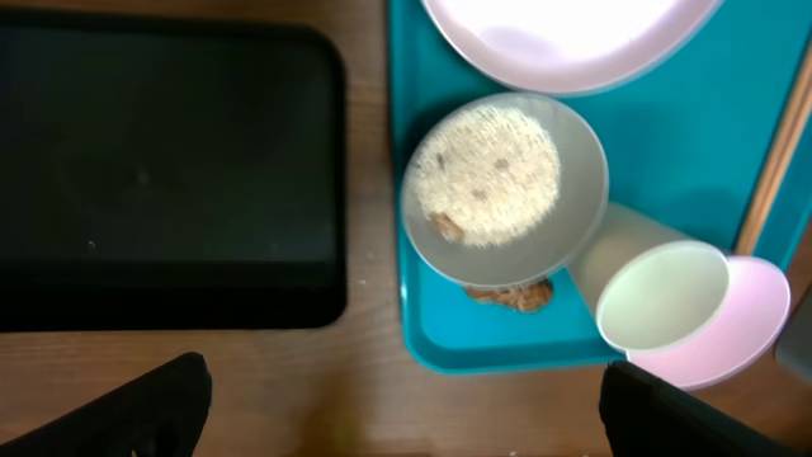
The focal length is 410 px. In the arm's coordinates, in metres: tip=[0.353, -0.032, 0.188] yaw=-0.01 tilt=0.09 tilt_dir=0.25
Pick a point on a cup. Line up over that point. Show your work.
Cup: pixel (650, 273)
Spot straight below the gripper: (379, 157)
Gap right in the picture ≈ 0.144 m
Gap up in the picture ≈ -0.043 m
Picture right, in the arm's axes = (cos(yaw), sin(yaw)) = (cos(-0.01), sin(-0.01)) = (1.000, -0.010)
Picture up, in the arm's axes = (-sin(yaw), cos(yaw)) = (0.010, 1.000)
Move = gap right × picture right + gap up × picture up = 0.144 × (1.000, -0.010) + (-0.043) × (0.010, 1.000) = (0.144, -0.044) m
New position = tip + move = (0.353, -0.032) + (0.144, -0.044) = (0.497, -0.076) m
Length of the move = √(0.144² + (-0.044)²) = 0.151 m
Lined up already (within 0.02 m)? 0.151 ≥ 0.02, so no
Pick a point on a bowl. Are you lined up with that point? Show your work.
Bowl: pixel (520, 262)
Spot straight below the gripper: (379, 157)
Gap right in the picture ≈ 0.092 m
Gap up in the picture ≈ -0.062 m
Picture right, in the arm's axes = (cos(yaw), sin(yaw)) = (cos(-0.01), sin(-0.01)) = (1.000, -0.010)
Picture up, in the arm's axes = (-sin(yaw), cos(yaw)) = (0.010, 1.000)
Move = gap right × picture right + gap up × picture up = 0.092 × (1.000, -0.010) + (-0.062) × (0.010, 1.000) = (0.091, -0.063) m
New position = tip + move = (0.353, -0.032) + (0.091, -0.063) = (0.444, -0.095) m
Length of the move = √(0.091² + (-0.063)²) = 0.111 m
Lined up (within 0.02 m)? 0.111 ≥ 0.02, so no
